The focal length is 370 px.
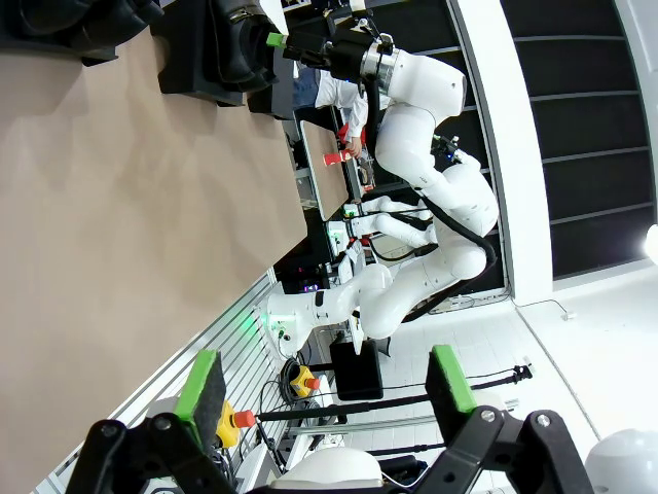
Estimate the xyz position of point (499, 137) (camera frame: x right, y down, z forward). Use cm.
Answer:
(188.4, -126.9, 368.1)

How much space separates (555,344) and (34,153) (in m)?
3.980

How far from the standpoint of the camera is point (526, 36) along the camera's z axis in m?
3.319

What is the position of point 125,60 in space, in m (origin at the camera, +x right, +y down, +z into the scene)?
(-0.303, -0.289, 0.450)

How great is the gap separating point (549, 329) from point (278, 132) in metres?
3.549

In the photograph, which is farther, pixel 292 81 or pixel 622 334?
pixel 622 334

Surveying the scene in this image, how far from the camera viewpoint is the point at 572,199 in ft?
12.214

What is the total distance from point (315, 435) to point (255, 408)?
15.30 inches

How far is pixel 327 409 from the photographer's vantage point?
833 mm

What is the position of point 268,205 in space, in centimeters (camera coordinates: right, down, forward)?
(-15.5, -12.5, 96.9)

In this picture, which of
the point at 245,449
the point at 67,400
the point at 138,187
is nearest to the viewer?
the point at 67,400

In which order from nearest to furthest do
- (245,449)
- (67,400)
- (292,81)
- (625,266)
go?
1. (67,400)
2. (245,449)
3. (292,81)
4. (625,266)

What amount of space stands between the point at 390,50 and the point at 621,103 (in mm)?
4629

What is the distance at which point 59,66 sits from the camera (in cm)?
32.1

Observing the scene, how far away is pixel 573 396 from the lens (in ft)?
8.101

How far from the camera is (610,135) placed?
3.396 m

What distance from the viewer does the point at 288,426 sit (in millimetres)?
1073

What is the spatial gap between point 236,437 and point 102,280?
48.7 cm

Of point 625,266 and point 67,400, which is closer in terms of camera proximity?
point 67,400

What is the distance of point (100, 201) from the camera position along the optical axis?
1.280 ft

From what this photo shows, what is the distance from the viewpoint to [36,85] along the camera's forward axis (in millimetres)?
289

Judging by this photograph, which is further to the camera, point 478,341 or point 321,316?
point 478,341

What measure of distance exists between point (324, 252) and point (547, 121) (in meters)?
3.243
